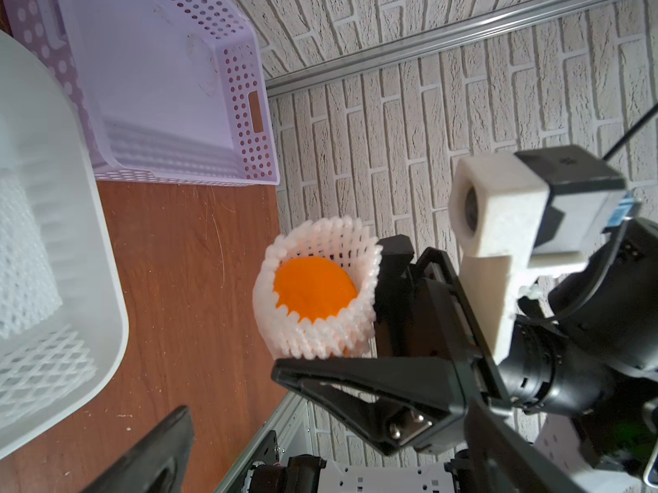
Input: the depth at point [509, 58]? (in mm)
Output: Somewhere near 592 mm.
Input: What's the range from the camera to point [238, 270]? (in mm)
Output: 508 mm, roughly.
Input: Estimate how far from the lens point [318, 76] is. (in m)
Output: Looks like 0.689 m.
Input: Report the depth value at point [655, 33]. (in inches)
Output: About 20.7 in.
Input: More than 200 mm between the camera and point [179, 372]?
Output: yes
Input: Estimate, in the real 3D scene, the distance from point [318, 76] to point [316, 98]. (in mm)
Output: ~46 mm
